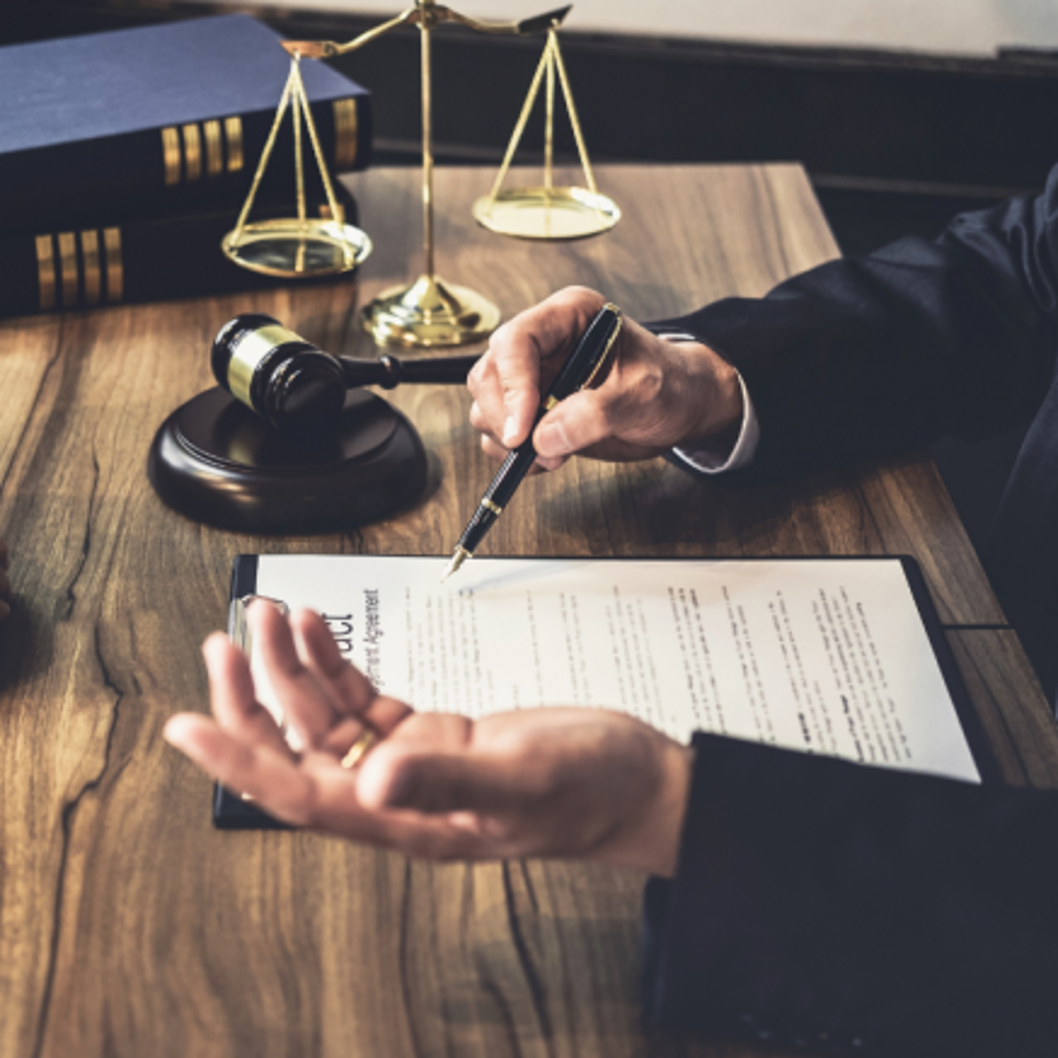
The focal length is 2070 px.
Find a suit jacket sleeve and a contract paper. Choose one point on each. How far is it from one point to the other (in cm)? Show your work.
Suit jacket sleeve: pixel (909, 335), depth ≈ 107.1 cm
Contract paper: pixel (652, 647), depth ≈ 86.8 cm
Offset in the image plane ≈ 22.2 cm
Depth offset = 107.1 - 86.8 = 20.3 cm
Straight-line distance = sqrt(offset in the image plane^2 + depth offset^2) = sqrt(22.2^2 + 20.3^2) = 30.1 cm
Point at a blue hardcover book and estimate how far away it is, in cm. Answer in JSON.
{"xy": [88, 127], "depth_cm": 113.0}
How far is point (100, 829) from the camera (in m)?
0.80
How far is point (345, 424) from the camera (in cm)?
100.3
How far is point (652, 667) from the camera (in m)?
0.86
